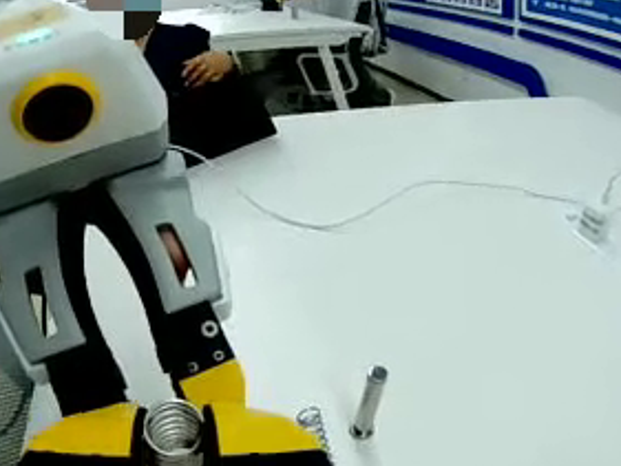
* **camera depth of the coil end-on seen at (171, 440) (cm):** 11.3
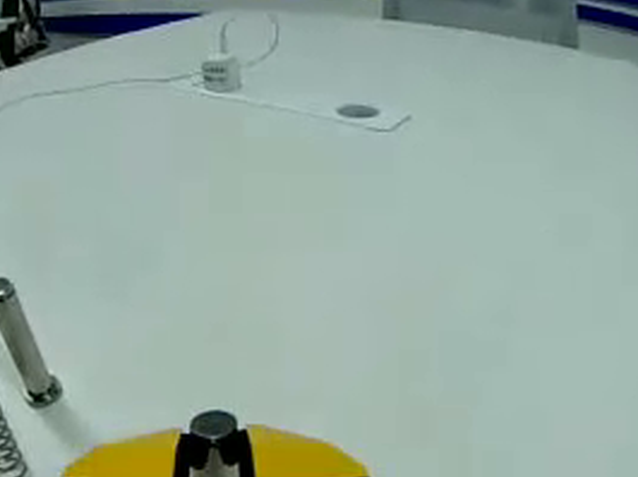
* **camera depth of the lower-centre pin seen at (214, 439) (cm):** 11.3
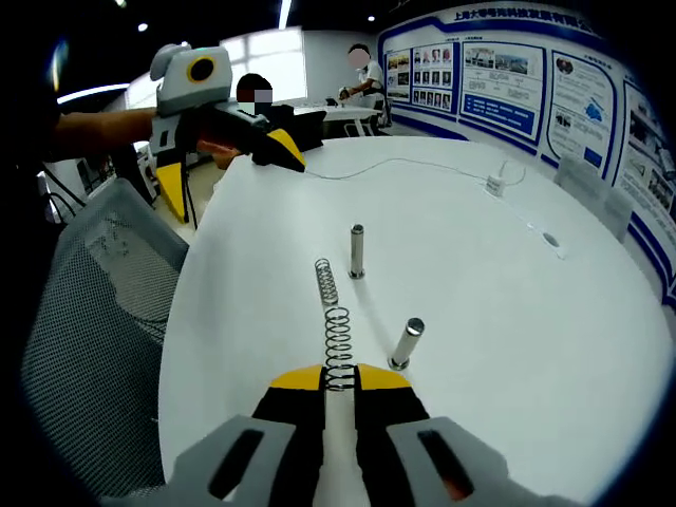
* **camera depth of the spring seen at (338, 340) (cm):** 17.8
